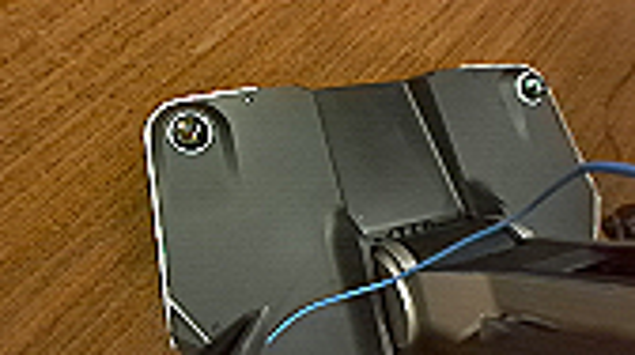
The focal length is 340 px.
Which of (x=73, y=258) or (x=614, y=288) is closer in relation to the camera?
(x=614, y=288)

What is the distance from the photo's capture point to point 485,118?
1.812ft

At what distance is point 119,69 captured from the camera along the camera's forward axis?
2.295 feet

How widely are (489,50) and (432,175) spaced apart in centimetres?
62.9

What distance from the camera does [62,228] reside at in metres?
0.634

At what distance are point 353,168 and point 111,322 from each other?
53.1 cm

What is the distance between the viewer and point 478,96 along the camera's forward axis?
1.843ft

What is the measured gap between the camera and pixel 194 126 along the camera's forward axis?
0.434 meters

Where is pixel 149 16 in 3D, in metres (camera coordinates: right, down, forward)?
(-0.359, -0.344, 0.731)

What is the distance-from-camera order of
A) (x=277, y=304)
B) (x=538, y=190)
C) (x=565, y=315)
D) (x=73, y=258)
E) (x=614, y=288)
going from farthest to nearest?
(x=73, y=258) > (x=538, y=190) > (x=277, y=304) > (x=565, y=315) > (x=614, y=288)

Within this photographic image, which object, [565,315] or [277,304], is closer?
[565,315]

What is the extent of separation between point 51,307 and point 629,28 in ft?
5.730

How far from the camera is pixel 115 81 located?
69.4 centimetres

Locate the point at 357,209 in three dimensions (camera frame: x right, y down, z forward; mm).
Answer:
(55, 44, 479)

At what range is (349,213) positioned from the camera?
0.475 metres

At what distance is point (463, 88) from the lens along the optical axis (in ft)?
1.835

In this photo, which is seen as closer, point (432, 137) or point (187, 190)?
point (187, 190)

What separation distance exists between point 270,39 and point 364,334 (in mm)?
661

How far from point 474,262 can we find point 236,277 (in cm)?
25.4

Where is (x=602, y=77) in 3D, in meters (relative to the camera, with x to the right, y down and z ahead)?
(0.881, -0.311, 1.057)

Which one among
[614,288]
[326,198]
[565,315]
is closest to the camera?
[614,288]

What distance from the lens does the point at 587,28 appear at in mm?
1072

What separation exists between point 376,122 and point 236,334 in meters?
0.469
